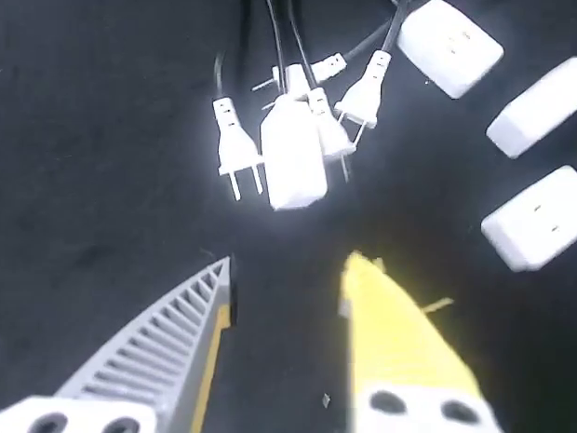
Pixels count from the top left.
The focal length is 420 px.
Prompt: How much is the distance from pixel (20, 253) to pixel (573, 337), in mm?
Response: 286

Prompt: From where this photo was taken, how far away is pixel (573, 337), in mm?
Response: 211

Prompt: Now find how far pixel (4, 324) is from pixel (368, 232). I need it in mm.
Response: 195

